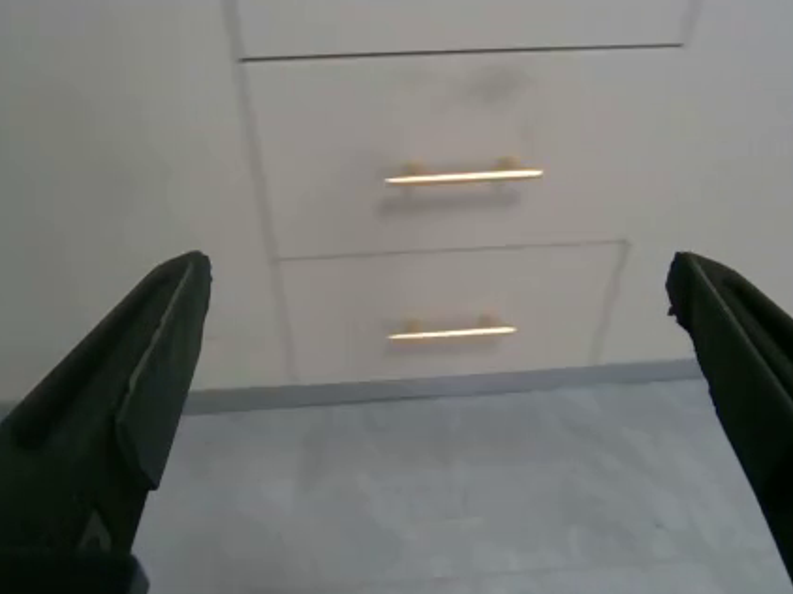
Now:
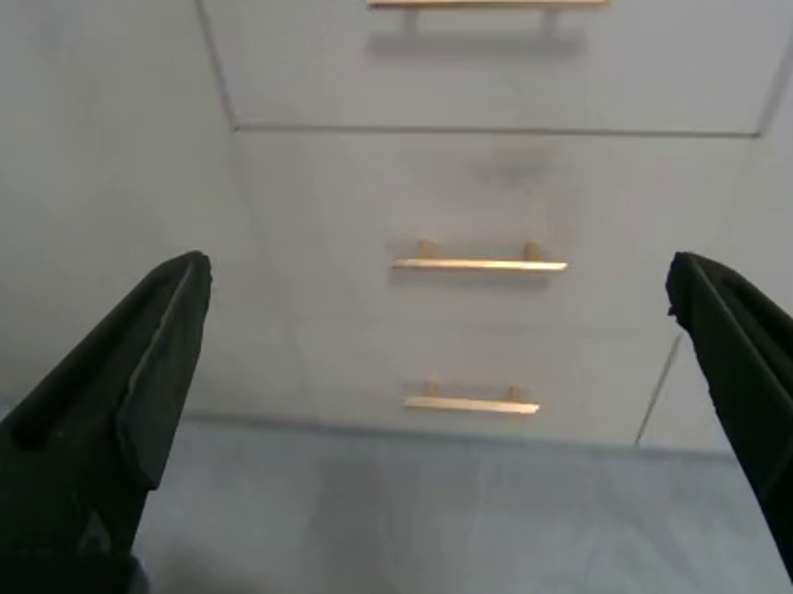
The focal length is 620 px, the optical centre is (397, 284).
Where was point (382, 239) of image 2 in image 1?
[376, 165]
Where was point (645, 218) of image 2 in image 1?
[596, 126]
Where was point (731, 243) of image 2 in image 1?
[662, 145]
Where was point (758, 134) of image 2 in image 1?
[681, 44]
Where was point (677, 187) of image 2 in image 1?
[620, 94]
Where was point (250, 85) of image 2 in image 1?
[266, 15]
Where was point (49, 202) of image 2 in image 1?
[48, 152]
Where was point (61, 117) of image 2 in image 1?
[75, 56]
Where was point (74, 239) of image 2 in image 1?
[69, 194]
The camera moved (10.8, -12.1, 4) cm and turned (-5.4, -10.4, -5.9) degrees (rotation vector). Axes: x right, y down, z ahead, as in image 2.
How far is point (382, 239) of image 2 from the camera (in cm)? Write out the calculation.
Match in image 1: (376, 165)
Lens distortion: small
Without the rotation = (376, 165) rotated by (5.4, 10.4, 5.9) degrees = (506, 105)
Shift in y = 105 − 239 = -134 px
Pixels from centre = 105 − 284 = -179 px
Depth = (focal length × move down − pixels from centre × move ahead) ÷ shift = (620 × (-12.1) − (-179) × 4) ÷ (-134) = (-7502 − (-716)) ÷ (-134) = -6786 ÷ (-134) = 50.6 cm
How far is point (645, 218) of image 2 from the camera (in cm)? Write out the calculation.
Match in image 1: (596, 126)
Lens distortion: small
Without the rotation = (596, 126) rotated by (5.4, 10.4, 5.9) degrees = (758, 76)
Shift in y = 76 − 218 = -142 px
Pixels from centre = 76 − 284 = -208 px
Depth = (focal length × move down − pixels from centre × move ahead) ÷ shift = (620 × (-12.1) − (-208) × 4) ÷ (-142) = (-7502 − (-832)) ÷ (-142) = -6670 ÷ (-142) = 47.0 cm
